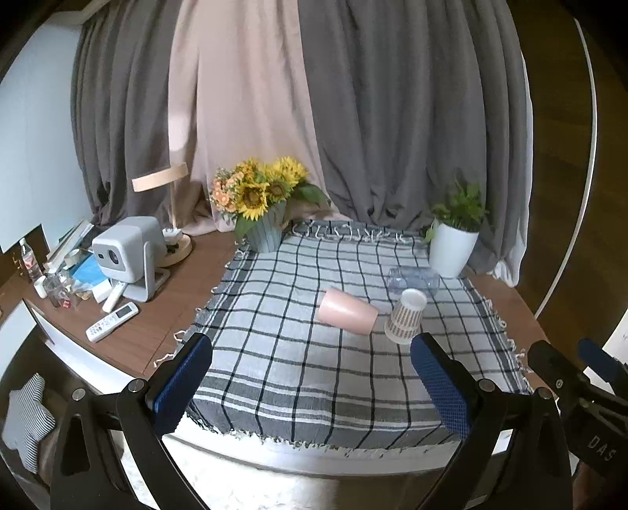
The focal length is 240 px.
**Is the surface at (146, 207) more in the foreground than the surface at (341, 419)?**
nope

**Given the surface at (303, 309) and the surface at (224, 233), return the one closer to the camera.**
Looks like the surface at (303, 309).

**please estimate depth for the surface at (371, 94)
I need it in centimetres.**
51.9 cm.

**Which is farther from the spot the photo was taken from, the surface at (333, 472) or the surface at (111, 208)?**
I think the surface at (111, 208).

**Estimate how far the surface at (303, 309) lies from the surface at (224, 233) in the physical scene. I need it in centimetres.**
Estimated: 48.6 cm.

